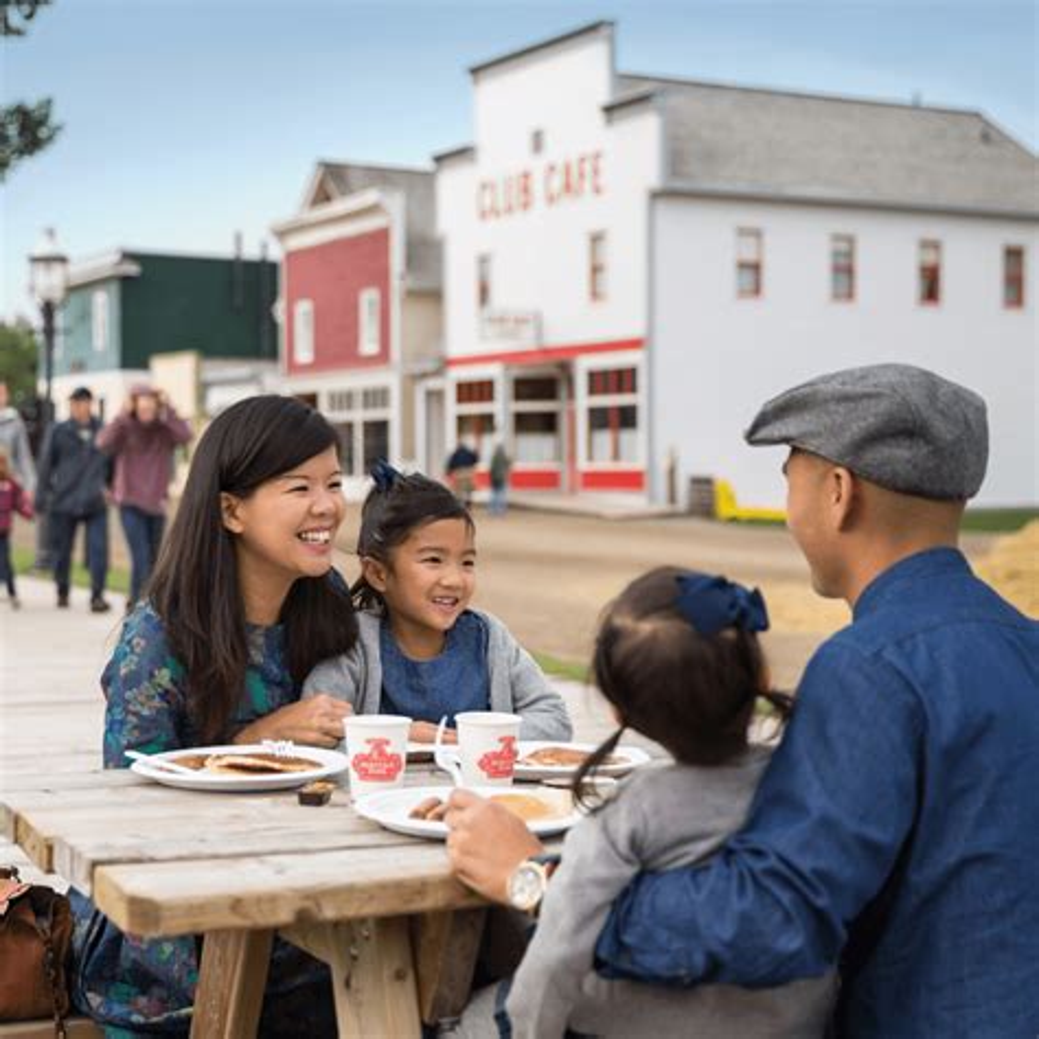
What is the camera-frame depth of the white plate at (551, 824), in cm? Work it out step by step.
Edge pixels: (355, 813), (577, 813)
Physical size across the view ≈ 37.5 cm
Size in the image = 577 − 355 = 222 px
Focal length ≈ 1900 px
Distance = focal length × physical size / size in the image = 1900 × 37.5 / 222 = 320.9 cm
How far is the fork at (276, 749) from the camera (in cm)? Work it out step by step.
Edge pixels: (260, 746), (293, 749)
Physical size across the view ≈ 6.6 cm
Size in the image = √((293 − 260)² + (749 − 746)²) = 33 px
Distance = focal length × physical size / size in the image = 1900 × 6.6 / 33 = 380.0 cm
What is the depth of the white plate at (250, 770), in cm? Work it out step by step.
Edge pixels: (132, 773), (347, 763)
Physical size across the view ≈ 39.3 cm
Size in the image = √((347 − 132)² + (773 − 763)²) = 215 px
Distance = focal length × physical size / size in the image = 1900 × 39.3 / 215 = 347.3 cm
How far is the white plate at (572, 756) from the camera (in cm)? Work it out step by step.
Edge pixels: (516, 756), (650, 761)
Physical size across the view ≈ 26.1 cm
Size in the image = √((650 − 516)² + (761 − 756)²) = 134 px
Distance = focal length × physical size / size in the image = 1900 × 26.1 / 134 = 370.1 cm
